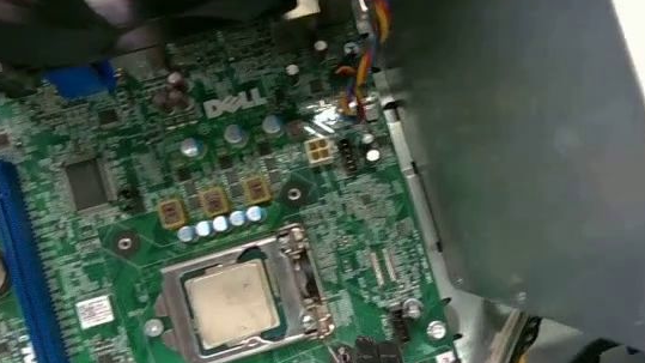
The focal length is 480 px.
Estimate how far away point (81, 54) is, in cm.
15.4
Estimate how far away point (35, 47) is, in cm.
14.3
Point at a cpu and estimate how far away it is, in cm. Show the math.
Position in the image: (230, 306)
Opposite edges: (193, 315), (270, 293)
Span in pixels = √((270 - 193)² + (315 - 293)²) = 80 px
Physical span ≈ 3.4 cm
Depth = focal length × physical span / span in pixels = 480 × 3.4 / 80 = 20.4 cm
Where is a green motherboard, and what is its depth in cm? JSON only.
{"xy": [117, 152], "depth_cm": 20.7}
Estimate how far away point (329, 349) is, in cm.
21.1
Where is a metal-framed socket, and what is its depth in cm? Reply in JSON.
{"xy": [304, 280], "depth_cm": 21.0}
